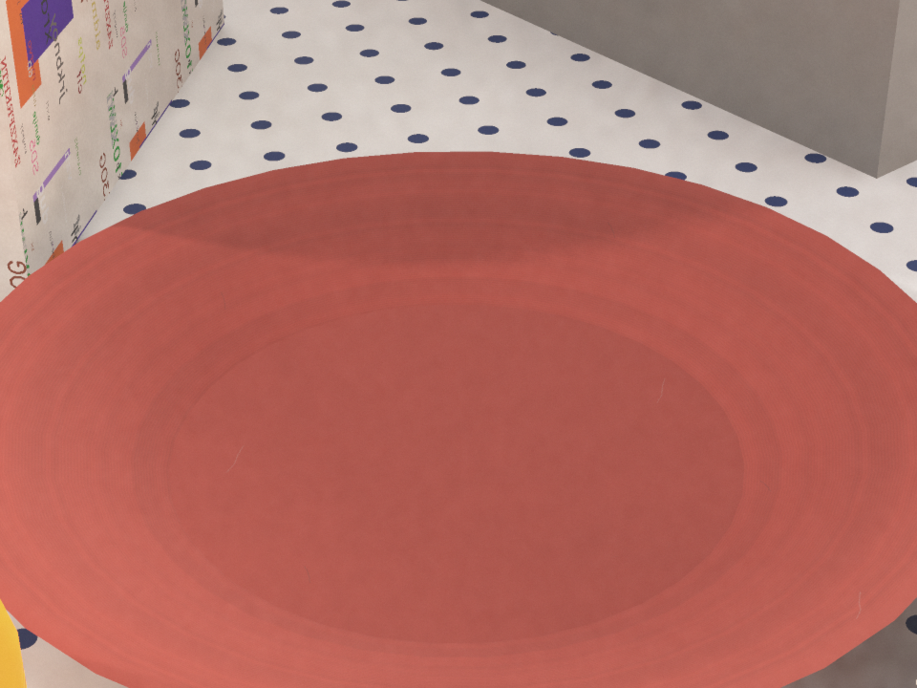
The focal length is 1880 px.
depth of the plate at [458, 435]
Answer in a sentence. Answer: The distance from the camera to the plate at [458, 435] comes out to 0.35 m.
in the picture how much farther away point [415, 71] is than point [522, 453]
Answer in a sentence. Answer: From the viewpoint, point [415, 71] is farther than point [522, 453] by approximately 0.15 m.
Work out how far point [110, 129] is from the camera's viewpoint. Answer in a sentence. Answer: The distance from the camera to point [110, 129] comes out to 0.44 m.
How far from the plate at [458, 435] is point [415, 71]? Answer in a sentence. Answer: Taking depth into account, point [415, 71] and the plate at [458, 435] are 0.17 m apart.
